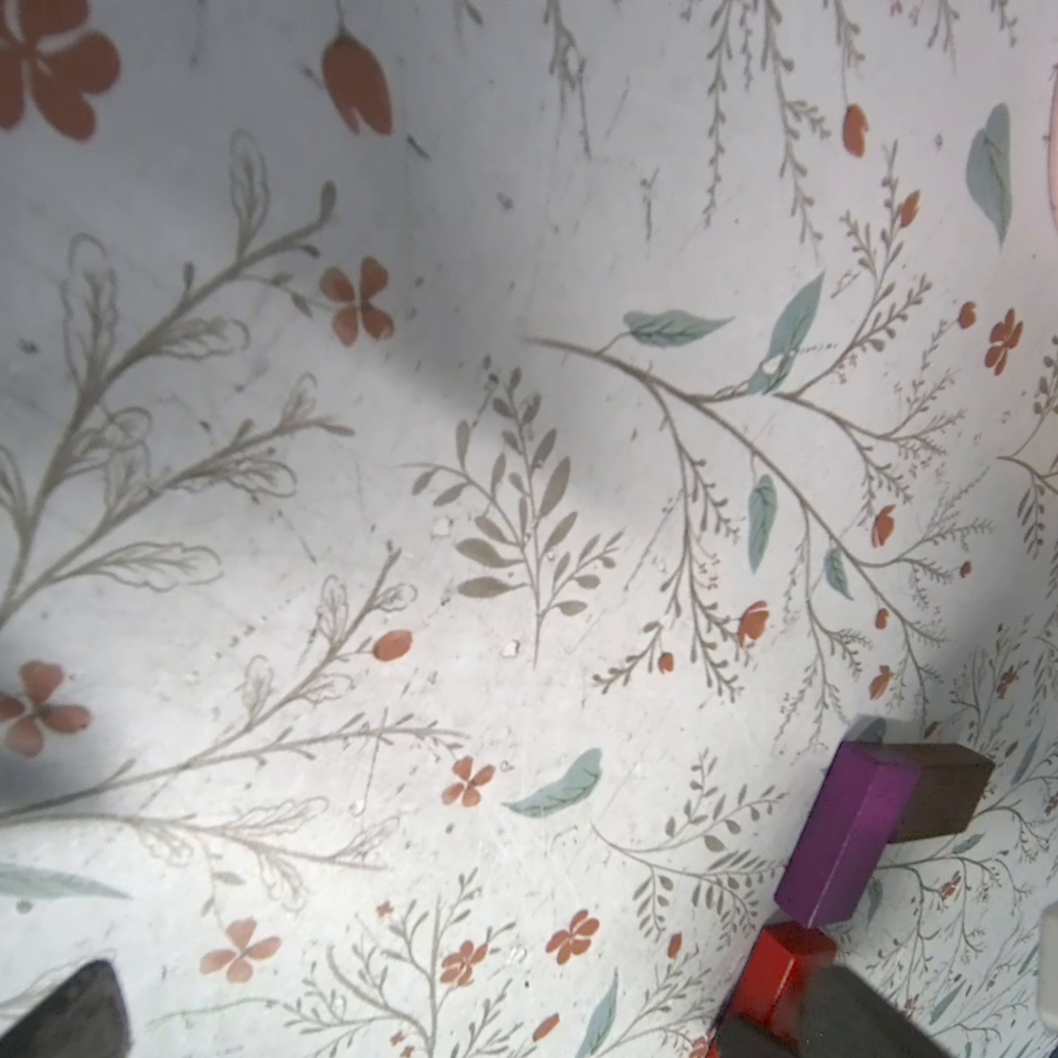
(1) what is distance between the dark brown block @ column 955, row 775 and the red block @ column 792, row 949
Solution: I'd say 0.083 meters.
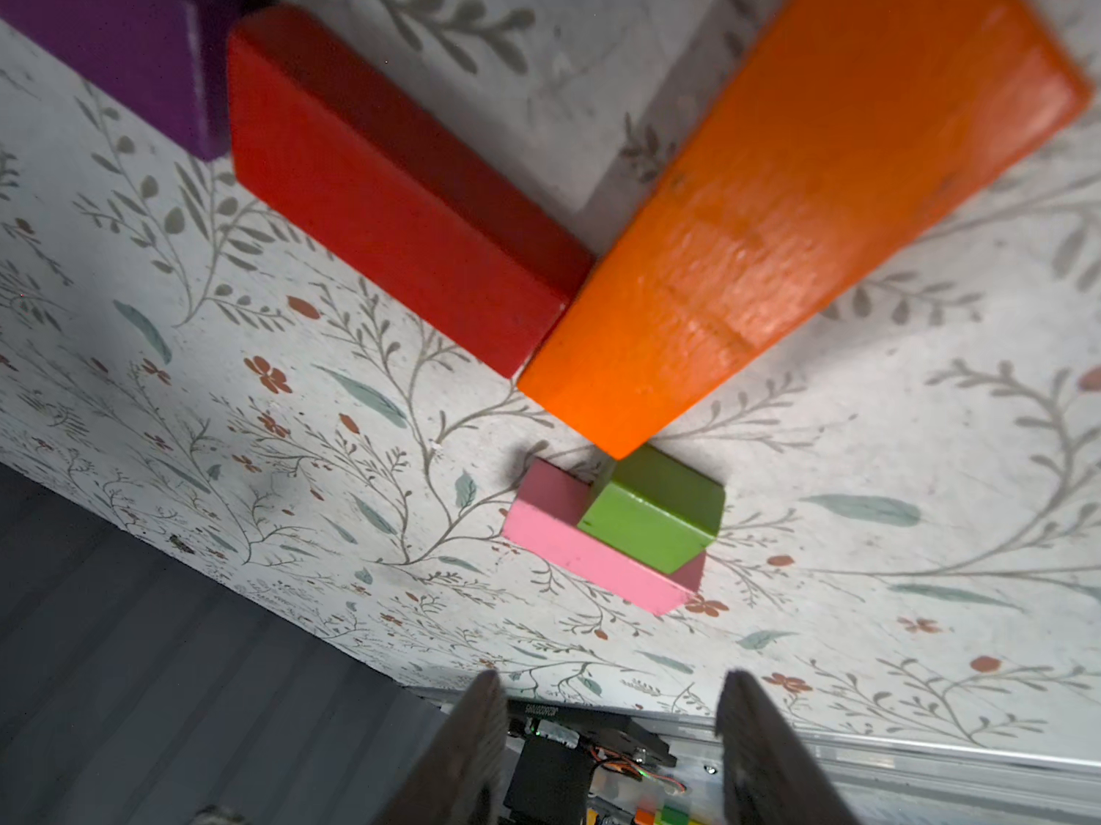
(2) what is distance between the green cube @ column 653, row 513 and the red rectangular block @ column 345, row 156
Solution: I'd say 0.092 meters.
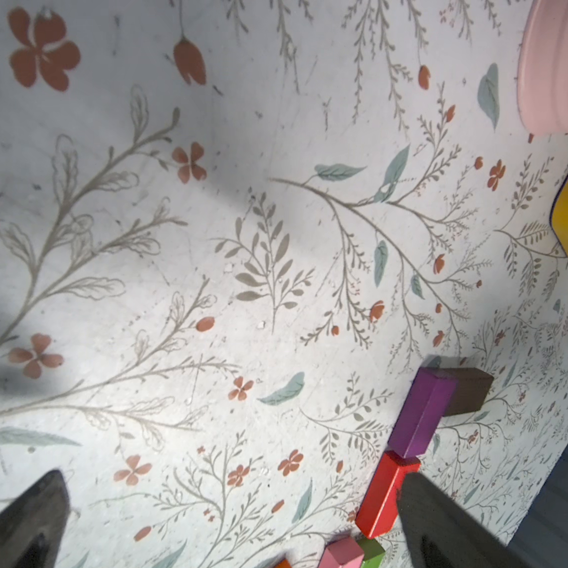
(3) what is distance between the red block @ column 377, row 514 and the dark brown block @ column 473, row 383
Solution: I'd say 0.113 meters.
